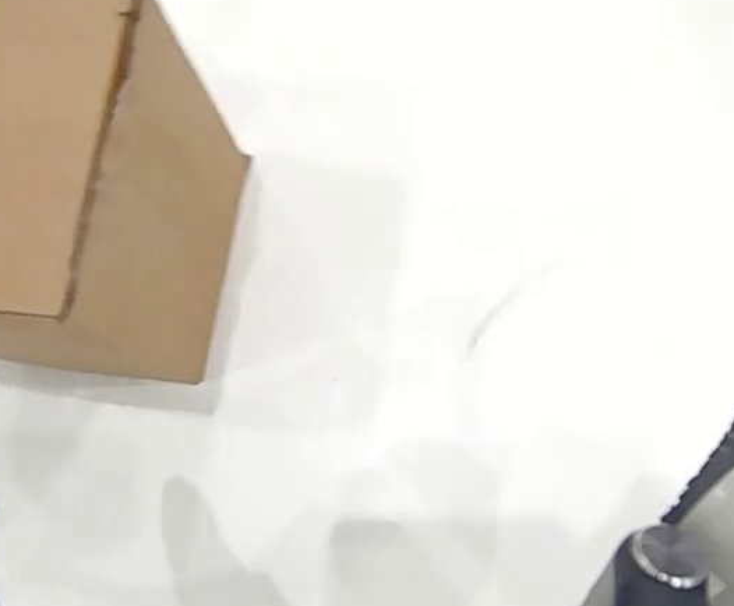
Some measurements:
Does point <657, 21> or point <232, 578> sit farther from the camera?
Point <657, 21>.
the depth at point <479, 164>? Roughly is fine. Write numbers in words.
Twenty-two centimetres.
Tell me how far into the scene point <523, 552> sits, measured from the camera. Roughly is fine. Write numbers in words.
Eighteen centimetres.
Estimate the real-world distance between point <232, 578> and point <523, 552>. Roughly is fine. Write numbers in words.
Eight centimetres.
